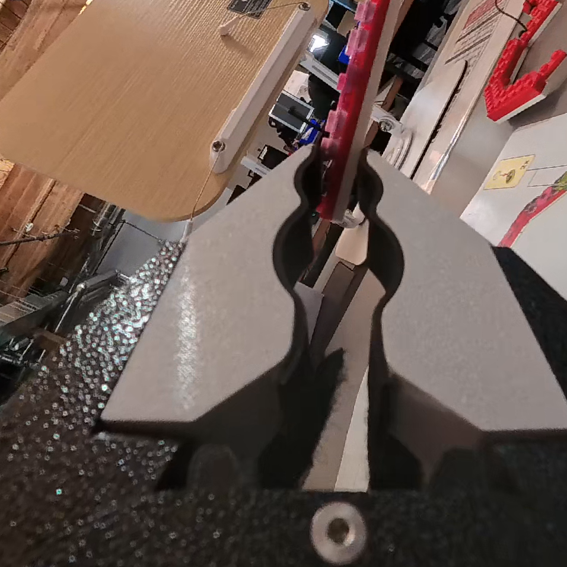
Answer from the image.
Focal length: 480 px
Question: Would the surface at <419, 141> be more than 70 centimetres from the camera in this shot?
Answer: no

